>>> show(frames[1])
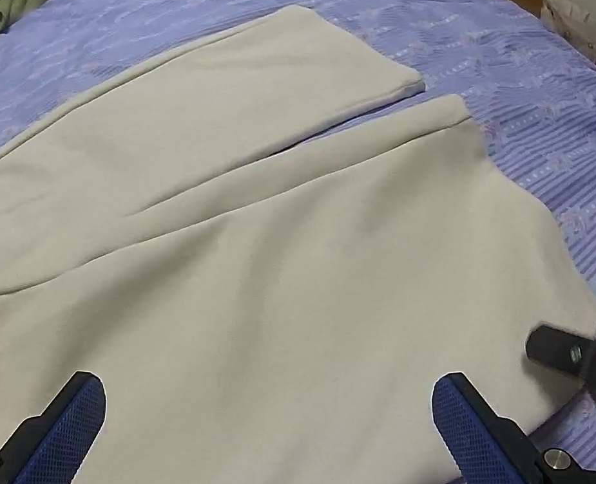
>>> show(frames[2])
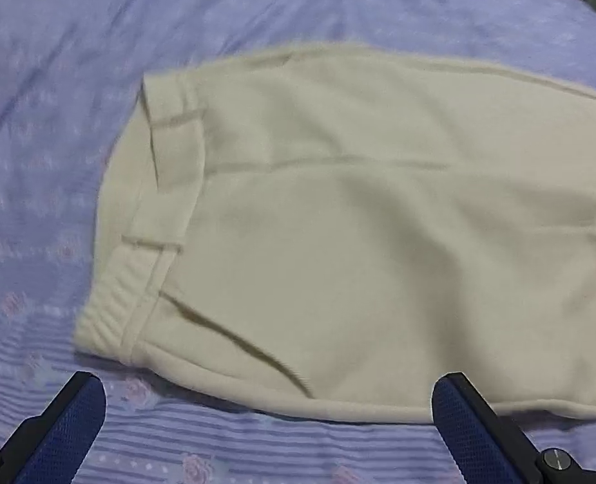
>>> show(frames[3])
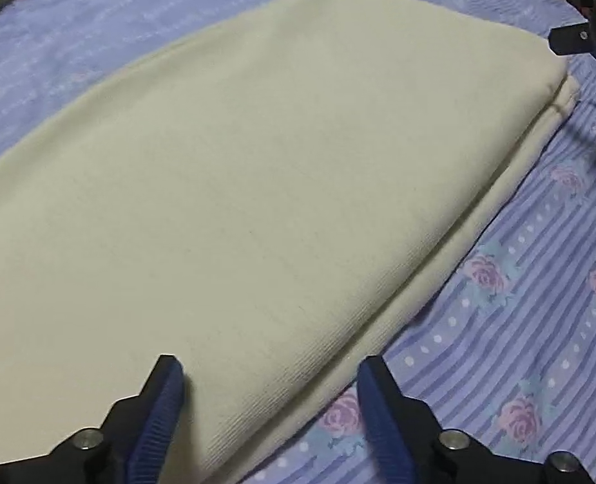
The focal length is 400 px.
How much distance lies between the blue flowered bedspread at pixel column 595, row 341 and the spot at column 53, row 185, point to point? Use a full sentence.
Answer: The distance from the blue flowered bedspread at pixel column 595, row 341 to the spot at column 53, row 185 is 28.7 centimetres.
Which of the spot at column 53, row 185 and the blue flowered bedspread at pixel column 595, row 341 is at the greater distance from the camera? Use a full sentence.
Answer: When the spot at column 53, row 185 and the blue flowered bedspread at pixel column 595, row 341 are compared by camera distance, the farther is the spot at column 53, row 185.
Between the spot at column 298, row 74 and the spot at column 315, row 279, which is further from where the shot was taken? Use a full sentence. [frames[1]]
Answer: Comparing the spot at column 298, row 74 and the spot at column 315, row 279, the more distant object is the spot at column 298, row 74.
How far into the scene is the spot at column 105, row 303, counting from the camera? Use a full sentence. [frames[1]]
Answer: The spot at column 105, row 303 sits 22.5 centimetres from the camera.
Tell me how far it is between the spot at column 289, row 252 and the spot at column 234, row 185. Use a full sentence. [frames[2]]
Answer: The 3D distance between the spot at column 289, row 252 and the spot at column 234, row 185 comes to 7.2 centimetres.
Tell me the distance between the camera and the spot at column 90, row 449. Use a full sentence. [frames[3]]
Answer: The depth of the spot at column 90, row 449 is 6.6 centimetres.
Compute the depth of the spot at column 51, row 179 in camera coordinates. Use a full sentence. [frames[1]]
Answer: The range from the camera to the spot at column 51, row 179 is 31.7 centimetres.
